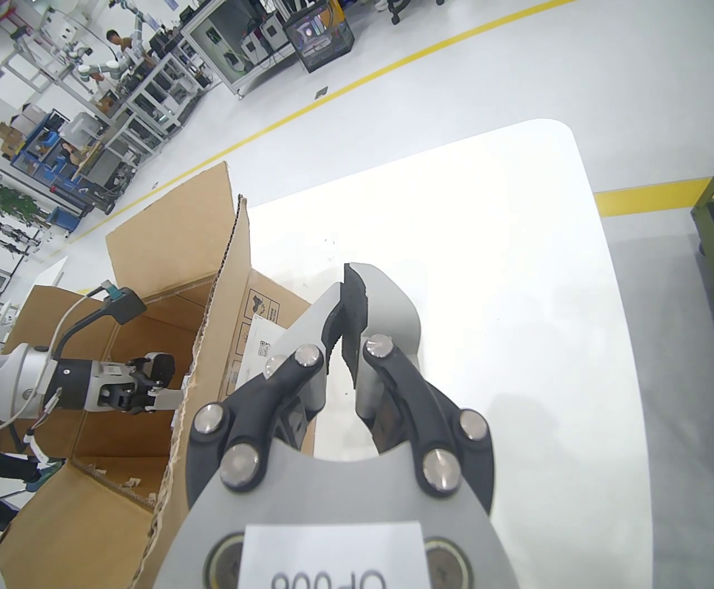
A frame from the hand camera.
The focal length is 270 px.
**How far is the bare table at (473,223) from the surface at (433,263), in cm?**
8 cm

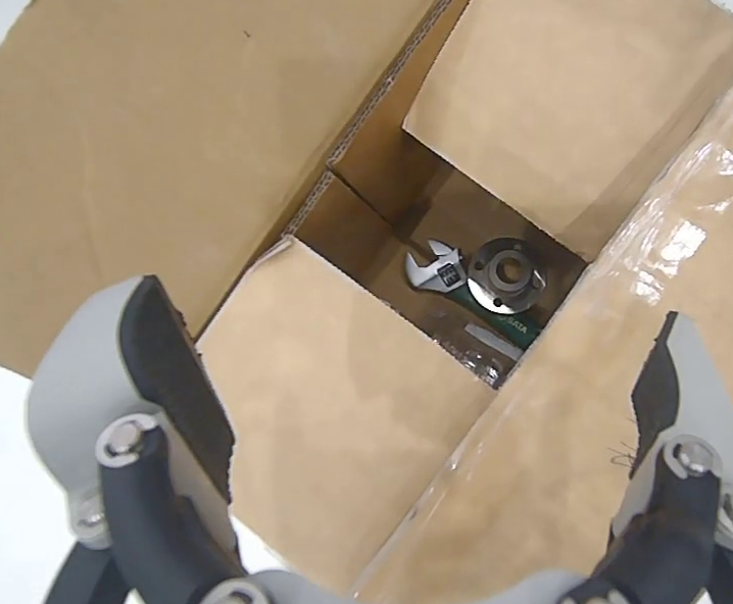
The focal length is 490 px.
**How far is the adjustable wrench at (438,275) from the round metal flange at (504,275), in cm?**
5 cm

